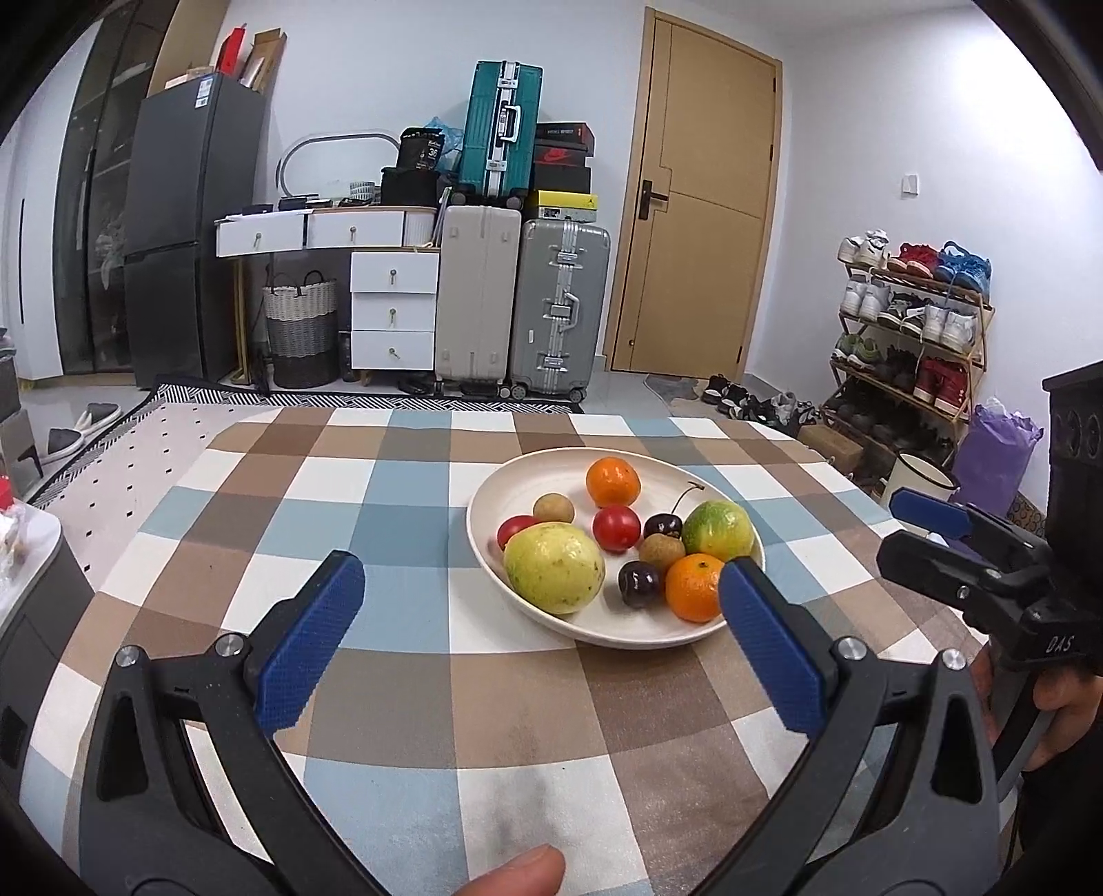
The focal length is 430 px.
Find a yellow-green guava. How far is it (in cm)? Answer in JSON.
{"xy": [553, 567], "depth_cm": 23.6}
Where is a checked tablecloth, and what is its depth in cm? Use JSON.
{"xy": [387, 531], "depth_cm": 31.7}
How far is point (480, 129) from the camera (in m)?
1.630
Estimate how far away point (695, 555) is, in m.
0.270
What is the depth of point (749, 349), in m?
2.870
